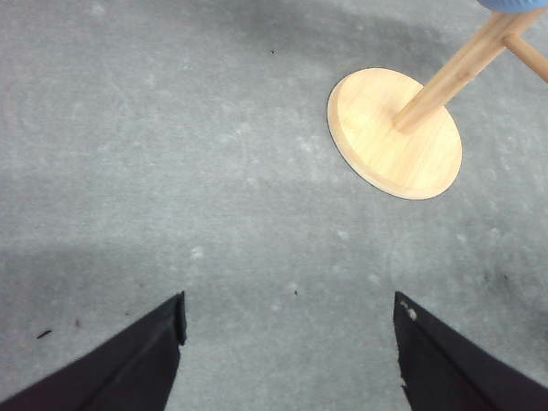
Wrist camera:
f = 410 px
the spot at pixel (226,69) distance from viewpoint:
0.387 metres
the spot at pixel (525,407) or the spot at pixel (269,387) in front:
The spot at pixel (525,407)
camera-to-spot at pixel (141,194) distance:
0.309 metres
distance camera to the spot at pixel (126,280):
0.279 metres
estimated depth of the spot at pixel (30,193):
0.284 metres
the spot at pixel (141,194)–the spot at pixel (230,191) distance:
0.067 metres
